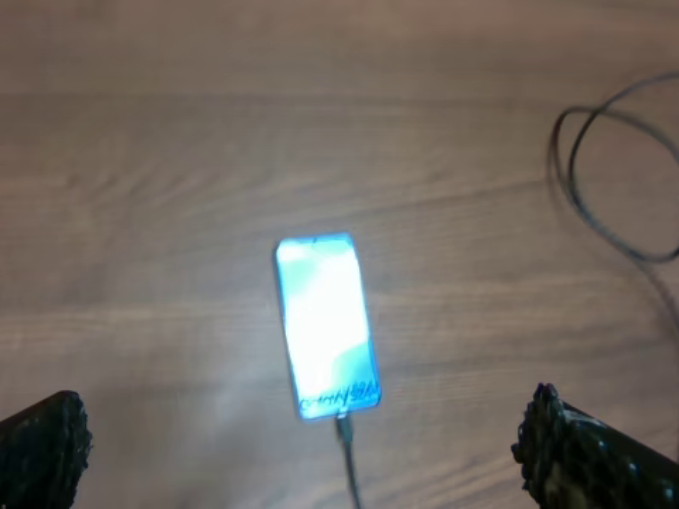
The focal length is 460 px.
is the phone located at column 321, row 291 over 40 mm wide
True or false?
True.
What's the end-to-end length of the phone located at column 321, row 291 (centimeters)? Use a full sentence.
The longest side of the phone located at column 321, row 291 is approximately 16.1 cm.
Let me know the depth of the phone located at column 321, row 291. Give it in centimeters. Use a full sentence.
Along the camera's viewing axis, the phone located at column 321, row 291 is 42.1 cm out.
